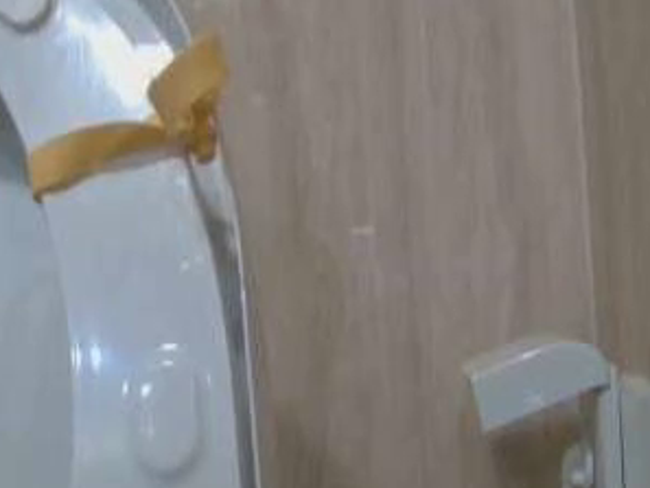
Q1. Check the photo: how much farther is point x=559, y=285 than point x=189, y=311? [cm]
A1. About 34 centimetres

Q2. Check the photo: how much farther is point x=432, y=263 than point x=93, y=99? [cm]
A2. About 31 centimetres

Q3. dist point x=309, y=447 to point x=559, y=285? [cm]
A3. About 28 centimetres

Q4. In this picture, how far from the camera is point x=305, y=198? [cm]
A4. About 72 centimetres

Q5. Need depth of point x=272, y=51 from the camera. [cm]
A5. About 74 centimetres

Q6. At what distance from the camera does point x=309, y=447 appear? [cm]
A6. About 69 centimetres

